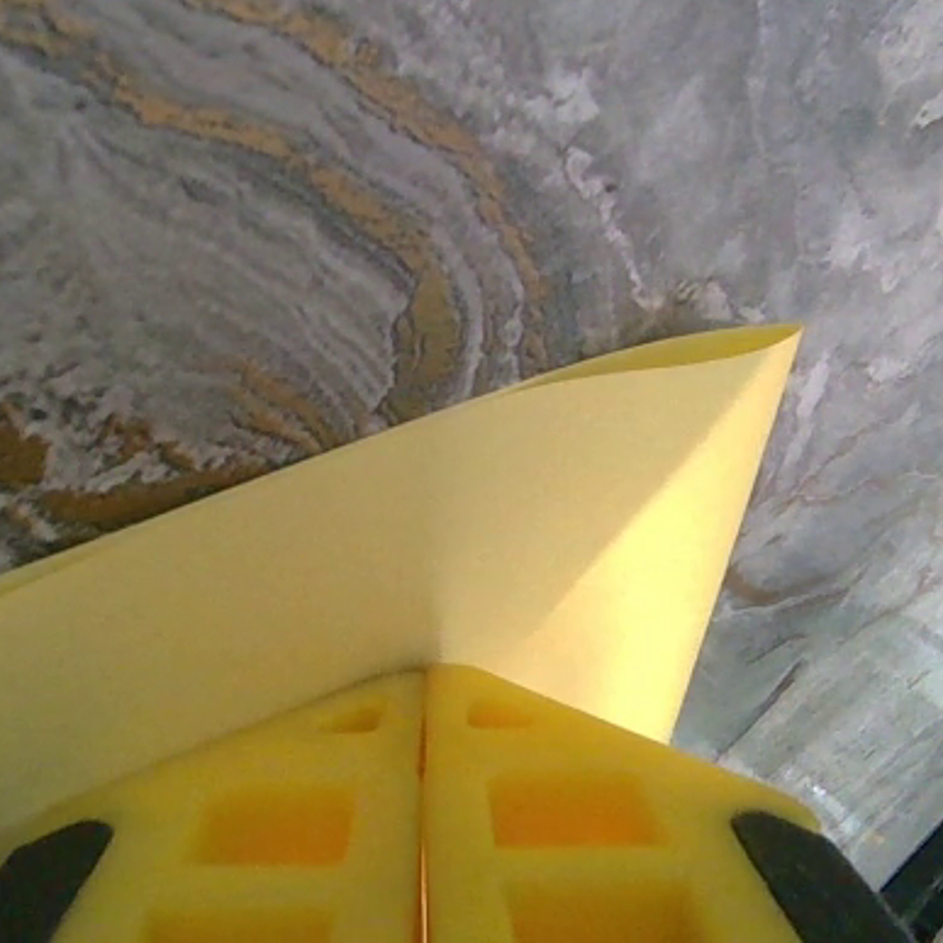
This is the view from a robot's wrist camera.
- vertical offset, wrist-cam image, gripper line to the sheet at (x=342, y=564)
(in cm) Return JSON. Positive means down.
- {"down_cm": -2.5}
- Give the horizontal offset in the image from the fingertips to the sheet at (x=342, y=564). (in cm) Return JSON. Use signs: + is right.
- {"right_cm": -0.6}
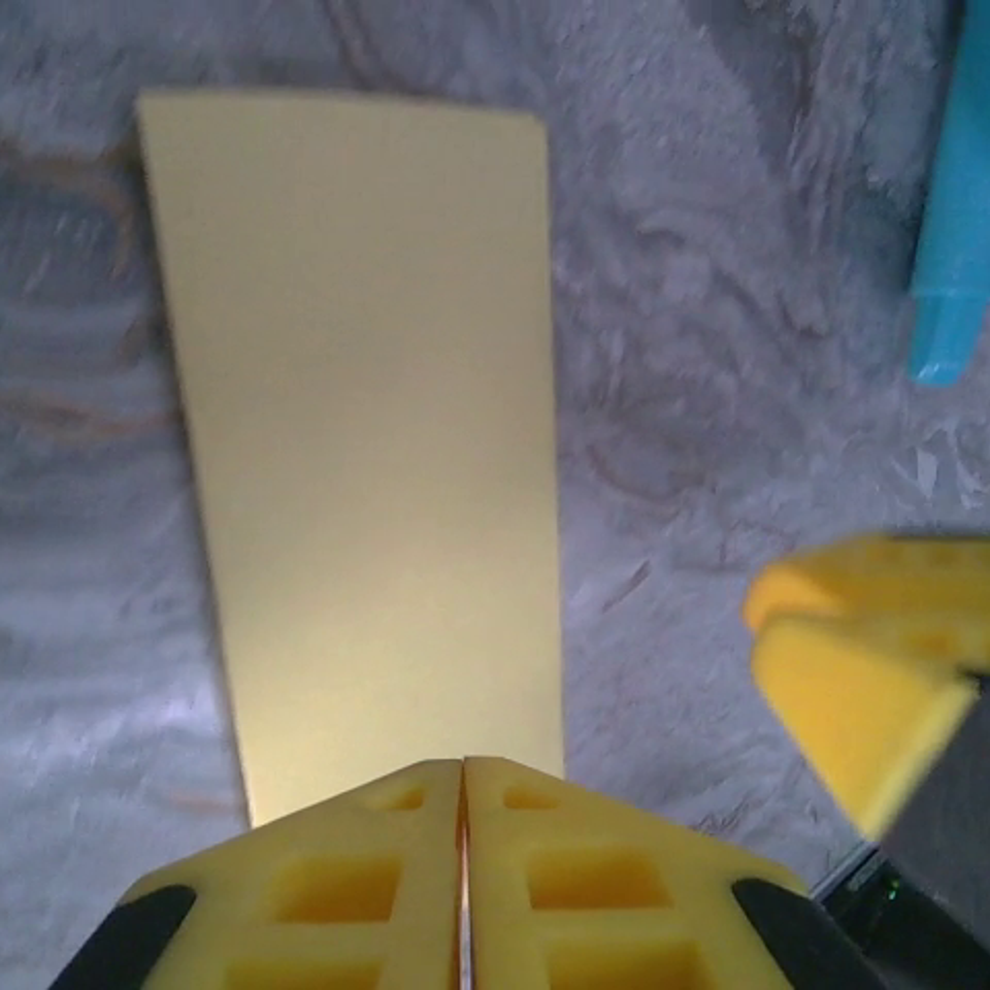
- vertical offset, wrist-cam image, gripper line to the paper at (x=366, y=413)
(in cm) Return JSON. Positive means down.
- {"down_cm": -1.4}
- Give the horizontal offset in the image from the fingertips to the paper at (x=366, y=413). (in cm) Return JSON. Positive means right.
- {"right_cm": -1.9}
